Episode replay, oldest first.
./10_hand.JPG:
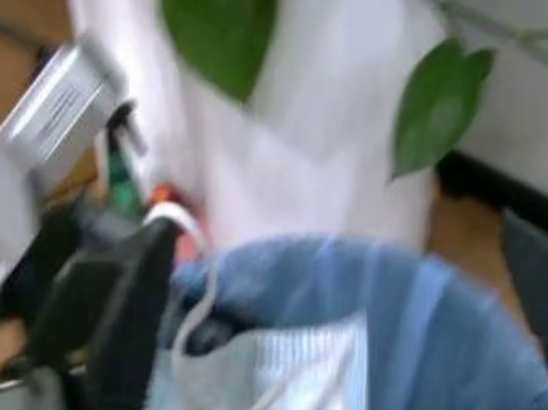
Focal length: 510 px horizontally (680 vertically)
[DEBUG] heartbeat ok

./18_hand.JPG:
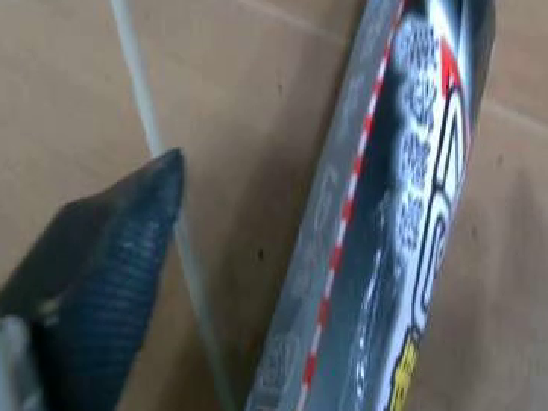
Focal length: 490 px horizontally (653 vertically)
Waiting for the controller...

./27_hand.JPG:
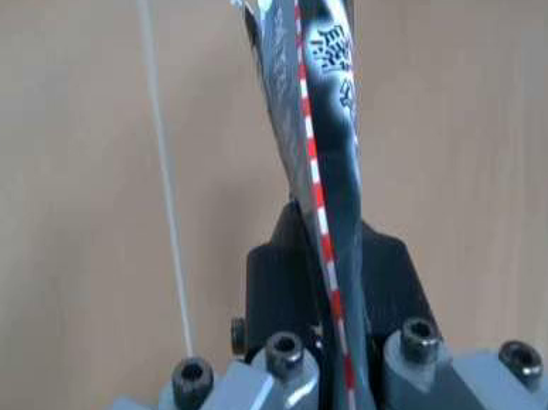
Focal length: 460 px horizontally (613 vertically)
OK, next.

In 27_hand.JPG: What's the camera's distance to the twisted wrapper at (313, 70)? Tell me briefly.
Estimated at 117mm.
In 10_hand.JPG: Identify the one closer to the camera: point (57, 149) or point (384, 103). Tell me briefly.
Point (57, 149), I think.
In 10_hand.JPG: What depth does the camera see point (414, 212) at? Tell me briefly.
Around 691mm.
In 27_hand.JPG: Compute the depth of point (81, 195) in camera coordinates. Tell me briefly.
Looks like 298mm.
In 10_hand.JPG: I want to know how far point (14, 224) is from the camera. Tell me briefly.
That's 225mm.
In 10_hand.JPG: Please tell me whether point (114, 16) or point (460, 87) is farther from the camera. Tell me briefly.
I'd go with point (114, 16).
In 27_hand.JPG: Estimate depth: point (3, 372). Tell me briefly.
It's roughly 234mm from the lens.
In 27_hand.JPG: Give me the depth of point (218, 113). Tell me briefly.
I'd say 355mm.
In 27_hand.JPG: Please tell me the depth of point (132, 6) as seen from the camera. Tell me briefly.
It's about 409mm away.
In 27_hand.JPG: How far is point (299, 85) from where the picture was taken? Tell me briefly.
117mm, roughly.
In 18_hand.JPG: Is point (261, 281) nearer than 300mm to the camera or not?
yep
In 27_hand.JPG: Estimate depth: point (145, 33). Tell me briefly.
Point (145, 33) sits about 392mm away.
